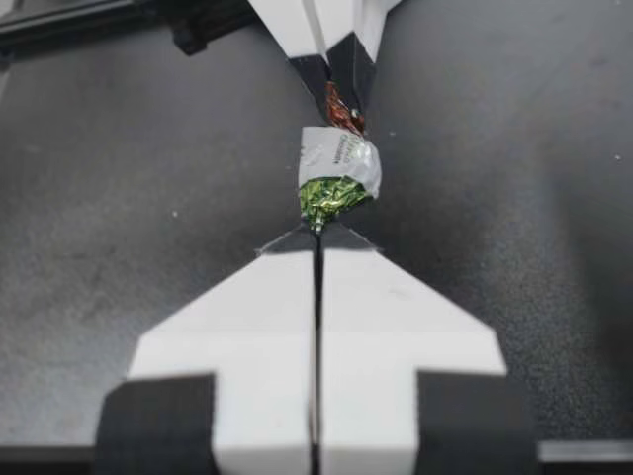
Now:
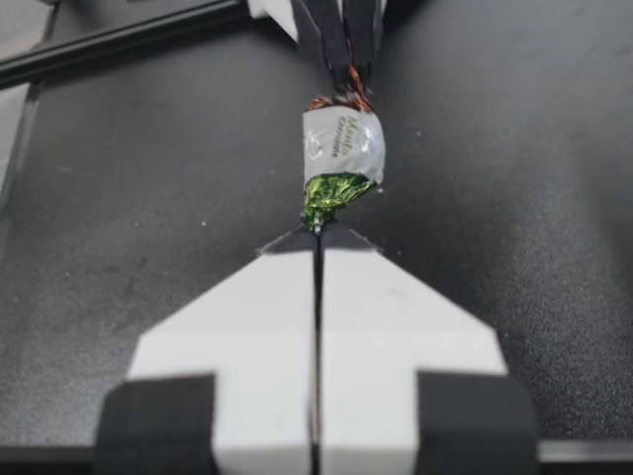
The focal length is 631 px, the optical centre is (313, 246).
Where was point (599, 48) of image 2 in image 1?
[575, 57]
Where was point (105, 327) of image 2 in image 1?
[72, 315]
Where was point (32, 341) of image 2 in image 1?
out of view
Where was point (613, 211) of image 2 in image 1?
[579, 223]
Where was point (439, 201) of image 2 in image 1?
[411, 204]
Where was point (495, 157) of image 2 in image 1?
[468, 162]
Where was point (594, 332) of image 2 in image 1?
[555, 342]
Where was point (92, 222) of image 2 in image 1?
[60, 206]
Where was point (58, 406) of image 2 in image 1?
[22, 395]
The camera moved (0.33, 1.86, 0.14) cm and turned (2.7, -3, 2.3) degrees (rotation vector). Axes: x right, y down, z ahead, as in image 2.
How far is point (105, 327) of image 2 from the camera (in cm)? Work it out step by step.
Same point in image 1: (72, 315)
Lens distortion: small
With the camera's turn undone = (72, 315) rotated by (-2.7, 3, -2.3) degrees = (111, 353)
Disparity in y = 353 - 327 = 26 px
Pixels from centre = 353 - 246 = 107 px
Depth = (focal length × move down - pixels from centre × move ahead) / disparity = (631 × 1.86 - 107 × 0.14) / 26 = (1173.66 - 14.98) / 26 = 1158.68 / 26 = 44.6 cm
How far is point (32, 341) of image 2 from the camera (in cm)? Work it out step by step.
Same point in image 1: out of view, so can't triangulate
Estimated depth ≈ 44.9 cm
